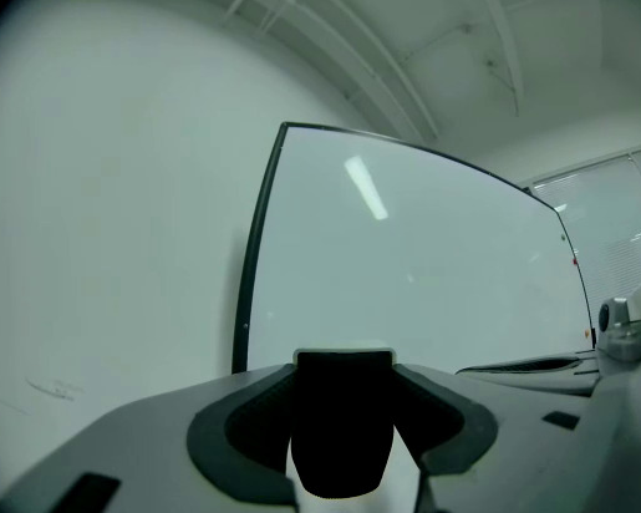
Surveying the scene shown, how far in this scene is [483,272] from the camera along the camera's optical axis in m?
0.29

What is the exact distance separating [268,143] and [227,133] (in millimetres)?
180

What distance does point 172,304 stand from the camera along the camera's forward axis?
1.155 ft

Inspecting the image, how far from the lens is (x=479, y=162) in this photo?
5.143 feet

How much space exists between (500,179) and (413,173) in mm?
401

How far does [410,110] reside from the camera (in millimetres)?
1772

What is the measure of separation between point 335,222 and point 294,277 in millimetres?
111

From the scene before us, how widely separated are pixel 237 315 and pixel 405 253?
26.8cm

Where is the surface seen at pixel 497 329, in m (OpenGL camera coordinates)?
(0.331, -0.132, -0.247)

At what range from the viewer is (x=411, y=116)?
1.84m

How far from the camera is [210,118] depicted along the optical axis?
573mm

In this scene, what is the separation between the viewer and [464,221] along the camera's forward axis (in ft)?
1.11

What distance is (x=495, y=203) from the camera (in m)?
0.39

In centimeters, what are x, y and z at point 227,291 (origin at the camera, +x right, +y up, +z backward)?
(-24.0, -8.7, -45.5)

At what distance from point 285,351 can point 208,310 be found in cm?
29.6

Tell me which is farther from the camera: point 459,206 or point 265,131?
point 265,131

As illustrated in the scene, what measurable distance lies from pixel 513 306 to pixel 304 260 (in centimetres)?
43.8

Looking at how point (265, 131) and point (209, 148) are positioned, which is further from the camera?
point (265, 131)

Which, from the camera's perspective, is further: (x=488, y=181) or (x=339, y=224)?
(x=488, y=181)

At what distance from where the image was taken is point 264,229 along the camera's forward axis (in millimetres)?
283

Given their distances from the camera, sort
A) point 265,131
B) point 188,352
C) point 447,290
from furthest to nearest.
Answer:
1. point 265,131
2. point 188,352
3. point 447,290

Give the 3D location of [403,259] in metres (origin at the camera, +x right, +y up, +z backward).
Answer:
(0.134, -0.003, -0.284)

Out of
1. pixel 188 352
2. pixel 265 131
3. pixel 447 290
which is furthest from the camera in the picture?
pixel 265 131
